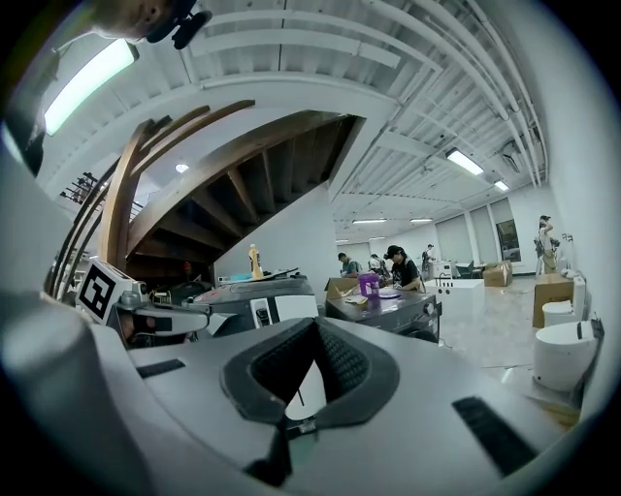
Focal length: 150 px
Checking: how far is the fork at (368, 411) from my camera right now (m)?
The camera can't see the fork from here.
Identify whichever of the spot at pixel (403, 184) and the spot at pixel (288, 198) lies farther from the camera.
The spot at pixel (403, 184).
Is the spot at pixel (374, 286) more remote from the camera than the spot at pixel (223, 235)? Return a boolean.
False
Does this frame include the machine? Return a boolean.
True
